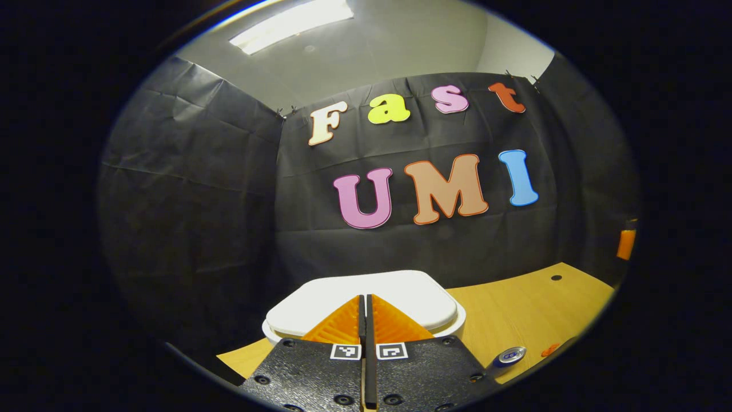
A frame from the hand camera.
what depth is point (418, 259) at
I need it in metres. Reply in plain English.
0.759 metres.
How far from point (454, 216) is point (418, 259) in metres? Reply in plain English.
0.270 metres or so.
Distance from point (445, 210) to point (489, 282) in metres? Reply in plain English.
0.451 metres
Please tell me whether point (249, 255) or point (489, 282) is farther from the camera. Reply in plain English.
My answer is point (249, 255).
